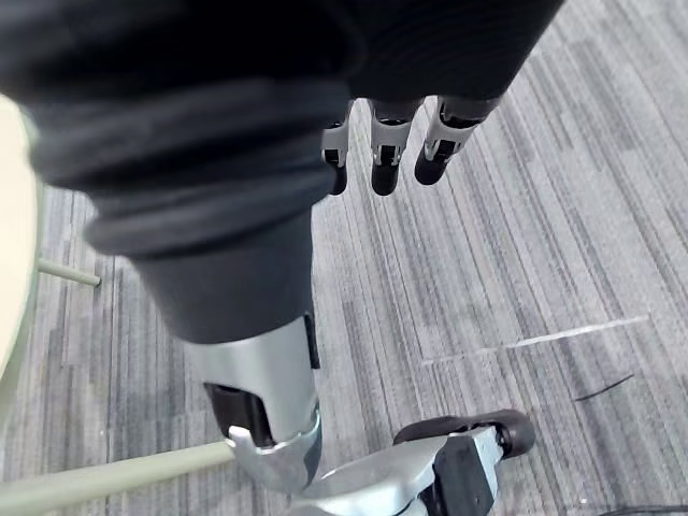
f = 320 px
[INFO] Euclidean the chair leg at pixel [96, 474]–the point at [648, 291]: 0.754 meters.
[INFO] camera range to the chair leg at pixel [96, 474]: 0.334 meters.
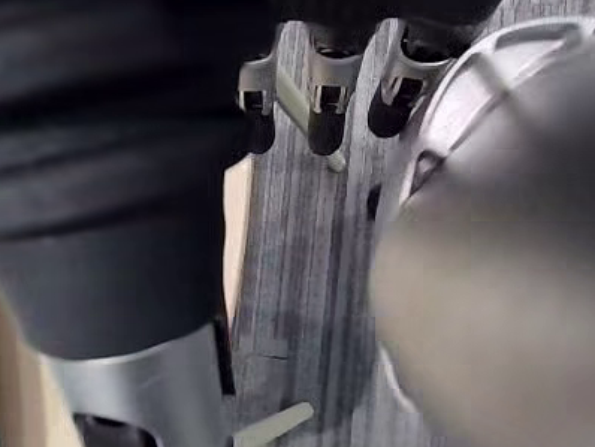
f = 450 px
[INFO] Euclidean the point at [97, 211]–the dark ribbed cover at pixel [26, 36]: 0.018 meters.
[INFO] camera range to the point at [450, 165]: 0.127 meters.
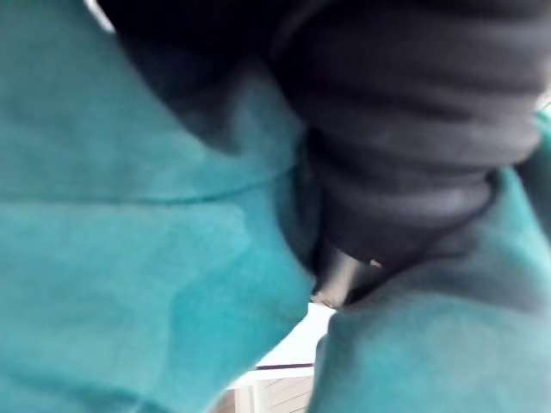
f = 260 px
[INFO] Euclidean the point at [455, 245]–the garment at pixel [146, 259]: 0.072 meters.
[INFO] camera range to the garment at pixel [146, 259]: 0.056 meters.
